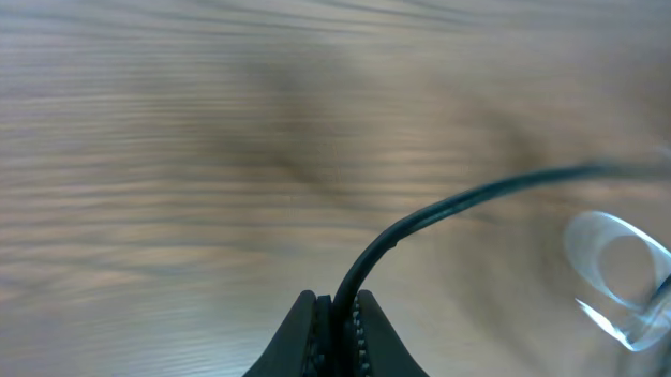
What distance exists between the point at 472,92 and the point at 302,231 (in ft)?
0.67

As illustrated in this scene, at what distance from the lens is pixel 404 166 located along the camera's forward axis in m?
0.29

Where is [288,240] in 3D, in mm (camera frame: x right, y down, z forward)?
(-35, 38, 258)

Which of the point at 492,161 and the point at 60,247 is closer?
the point at 60,247

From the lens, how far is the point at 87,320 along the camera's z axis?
223 millimetres

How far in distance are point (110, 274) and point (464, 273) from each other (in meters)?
0.26

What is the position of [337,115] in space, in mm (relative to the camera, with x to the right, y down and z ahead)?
(1, -62, 292)

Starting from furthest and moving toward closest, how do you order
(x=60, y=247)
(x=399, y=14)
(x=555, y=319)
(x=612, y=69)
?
(x=612, y=69) > (x=399, y=14) > (x=555, y=319) > (x=60, y=247)

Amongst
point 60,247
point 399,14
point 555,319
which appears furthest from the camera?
point 399,14

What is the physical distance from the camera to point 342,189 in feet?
0.91

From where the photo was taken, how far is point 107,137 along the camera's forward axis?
0.838 ft

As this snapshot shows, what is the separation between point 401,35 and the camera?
32.5 cm

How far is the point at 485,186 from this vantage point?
298 millimetres

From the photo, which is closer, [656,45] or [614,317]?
[614,317]

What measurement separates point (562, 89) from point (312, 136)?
0.26 m

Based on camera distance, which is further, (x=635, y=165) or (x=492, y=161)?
(x=635, y=165)

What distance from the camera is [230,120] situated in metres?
0.28

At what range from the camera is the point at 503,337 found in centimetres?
26.7

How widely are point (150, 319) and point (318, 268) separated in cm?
11.7

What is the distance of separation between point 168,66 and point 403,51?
0.20 metres

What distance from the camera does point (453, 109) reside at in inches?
12.35

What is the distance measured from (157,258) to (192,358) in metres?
0.07

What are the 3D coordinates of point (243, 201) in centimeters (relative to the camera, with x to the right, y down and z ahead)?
(-6.8, 1.0, 26.0)
